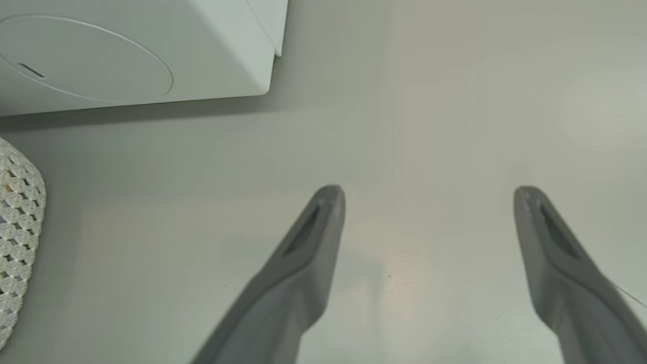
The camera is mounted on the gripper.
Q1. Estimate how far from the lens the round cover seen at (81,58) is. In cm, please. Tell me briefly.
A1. Depth: 33.3 cm.

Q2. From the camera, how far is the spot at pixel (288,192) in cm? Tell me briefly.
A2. Roughly 36.5 cm.

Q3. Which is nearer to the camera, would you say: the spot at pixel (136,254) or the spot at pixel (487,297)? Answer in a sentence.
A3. I'd say the spot at pixel (487,297).

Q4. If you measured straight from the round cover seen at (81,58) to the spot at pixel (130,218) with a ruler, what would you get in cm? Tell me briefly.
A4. Approximately 12.9 cm.

